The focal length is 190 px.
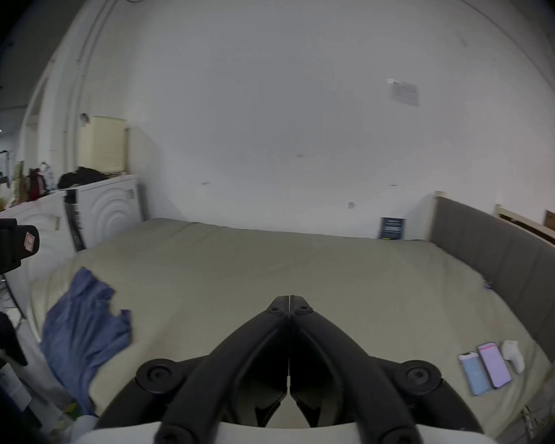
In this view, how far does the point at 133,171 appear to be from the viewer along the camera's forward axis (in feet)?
4.396

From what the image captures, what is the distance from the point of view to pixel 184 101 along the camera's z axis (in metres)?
1.097

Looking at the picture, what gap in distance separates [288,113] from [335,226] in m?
0.778

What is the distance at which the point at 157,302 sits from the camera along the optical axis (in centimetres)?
49.6

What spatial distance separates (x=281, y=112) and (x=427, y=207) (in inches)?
46.31

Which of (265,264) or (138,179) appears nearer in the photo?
(265,264)

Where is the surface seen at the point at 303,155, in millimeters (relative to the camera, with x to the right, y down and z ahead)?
(156, -407, 1096)

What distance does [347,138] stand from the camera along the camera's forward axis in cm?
101.9

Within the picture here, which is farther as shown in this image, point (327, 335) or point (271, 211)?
point (271, 211)

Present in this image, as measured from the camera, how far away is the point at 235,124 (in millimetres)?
1101

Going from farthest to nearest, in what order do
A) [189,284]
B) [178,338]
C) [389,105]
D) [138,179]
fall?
[138,179], [389,105], [189,284], [178,338]

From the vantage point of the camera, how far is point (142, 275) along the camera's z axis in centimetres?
61.1

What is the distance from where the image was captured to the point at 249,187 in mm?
1211

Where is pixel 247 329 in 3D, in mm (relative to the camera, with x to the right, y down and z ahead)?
(-14, 49, 76)

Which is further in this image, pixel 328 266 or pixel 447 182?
pixel 447 182

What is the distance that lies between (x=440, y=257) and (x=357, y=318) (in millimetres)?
675

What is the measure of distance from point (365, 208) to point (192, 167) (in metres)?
1.219

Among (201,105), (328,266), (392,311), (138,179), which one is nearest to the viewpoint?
(392,311)

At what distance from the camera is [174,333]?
400mm

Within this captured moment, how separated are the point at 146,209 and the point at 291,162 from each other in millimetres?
1322

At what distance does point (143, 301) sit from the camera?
0.485 m

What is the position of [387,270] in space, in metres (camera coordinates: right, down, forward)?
(0.466, 0.209, 0.700)

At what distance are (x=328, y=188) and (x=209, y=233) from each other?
0.770 meters
